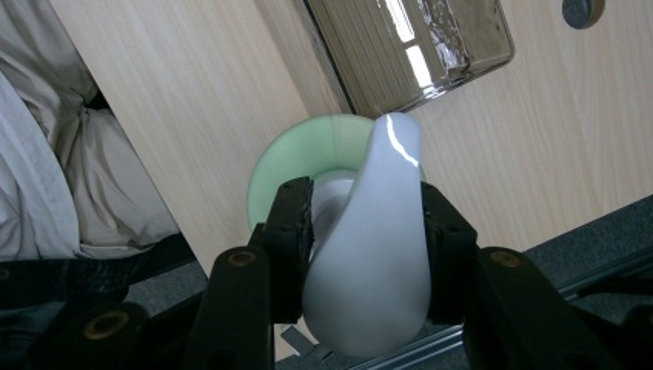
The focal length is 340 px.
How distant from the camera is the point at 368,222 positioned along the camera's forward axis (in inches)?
3.28

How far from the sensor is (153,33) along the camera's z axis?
0.34m

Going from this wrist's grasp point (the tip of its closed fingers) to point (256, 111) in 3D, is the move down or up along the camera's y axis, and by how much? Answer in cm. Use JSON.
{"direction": "up", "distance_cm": 8.6}

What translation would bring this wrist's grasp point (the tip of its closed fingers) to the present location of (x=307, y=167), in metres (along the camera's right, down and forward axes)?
(-0.018, -0.015, 0.051)

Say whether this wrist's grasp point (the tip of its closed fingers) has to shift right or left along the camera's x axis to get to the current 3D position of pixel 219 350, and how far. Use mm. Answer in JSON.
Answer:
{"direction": "left", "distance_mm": 24}

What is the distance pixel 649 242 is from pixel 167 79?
1542mm

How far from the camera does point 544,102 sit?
1.262 ft

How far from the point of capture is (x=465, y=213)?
15.91 inches

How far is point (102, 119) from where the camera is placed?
0.43 meters

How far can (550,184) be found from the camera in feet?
1.33

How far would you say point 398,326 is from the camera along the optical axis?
3.28 inches

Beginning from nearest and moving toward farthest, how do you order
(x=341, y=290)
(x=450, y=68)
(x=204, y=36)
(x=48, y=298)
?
(x=341, y=290)
(x=204, y=36)
(x=450, y=68)
(x=48, y=298)

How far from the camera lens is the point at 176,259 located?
19.95 inches

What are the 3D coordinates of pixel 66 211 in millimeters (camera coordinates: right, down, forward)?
(-302, 32, 387)

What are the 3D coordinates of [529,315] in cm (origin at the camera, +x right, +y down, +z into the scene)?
(3.4, 2.2, 5.6)

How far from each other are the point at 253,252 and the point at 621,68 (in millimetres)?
496

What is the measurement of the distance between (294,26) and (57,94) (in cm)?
27.9

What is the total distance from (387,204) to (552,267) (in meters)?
1.33

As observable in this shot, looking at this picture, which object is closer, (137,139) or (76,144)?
(137,139)

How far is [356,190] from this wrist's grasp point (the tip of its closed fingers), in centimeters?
2.8

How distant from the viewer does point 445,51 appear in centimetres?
36.6

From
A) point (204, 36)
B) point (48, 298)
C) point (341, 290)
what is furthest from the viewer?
point (48, 298)

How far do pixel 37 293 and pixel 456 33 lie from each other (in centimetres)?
56.5

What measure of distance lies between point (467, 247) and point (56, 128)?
44.8 cm

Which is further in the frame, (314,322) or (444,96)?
(444,96)

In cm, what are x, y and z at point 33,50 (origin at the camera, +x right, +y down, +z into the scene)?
(-32.6, -15.0, 37.0)
